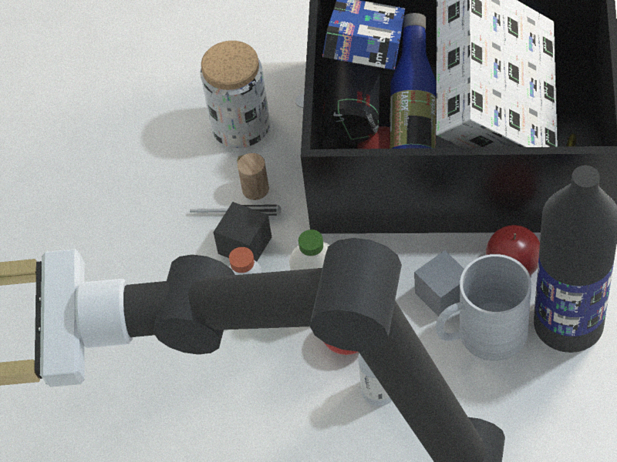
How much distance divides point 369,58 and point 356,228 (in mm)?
237

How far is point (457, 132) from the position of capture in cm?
195.5

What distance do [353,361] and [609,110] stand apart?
1.514 feet

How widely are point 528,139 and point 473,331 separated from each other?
0.842 feet

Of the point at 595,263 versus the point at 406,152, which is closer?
the point at 595,263

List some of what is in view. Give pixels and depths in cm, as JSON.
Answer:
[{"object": "mug", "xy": [491, 293], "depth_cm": 199.6}, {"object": "jar", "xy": [235, 94], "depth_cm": 208.8}]

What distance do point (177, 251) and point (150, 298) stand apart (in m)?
0.482

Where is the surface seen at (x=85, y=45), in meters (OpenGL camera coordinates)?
(-0.325, 0.272, -2.319)

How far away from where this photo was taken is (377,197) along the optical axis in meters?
2.025

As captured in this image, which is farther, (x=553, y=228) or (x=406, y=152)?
(x=406, y=152)

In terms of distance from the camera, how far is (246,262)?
194.1 centimetres

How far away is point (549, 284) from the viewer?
1.868 metres

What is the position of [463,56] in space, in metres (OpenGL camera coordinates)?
(0.192, 0.217, -1.973)

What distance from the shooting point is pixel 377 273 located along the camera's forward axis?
4.666 ft

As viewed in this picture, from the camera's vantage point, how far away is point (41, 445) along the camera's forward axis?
1.952 meters

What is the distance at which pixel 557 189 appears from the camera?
1994 mm

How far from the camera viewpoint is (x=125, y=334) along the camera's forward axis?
5.324ft

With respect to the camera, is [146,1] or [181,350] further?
[146,1]
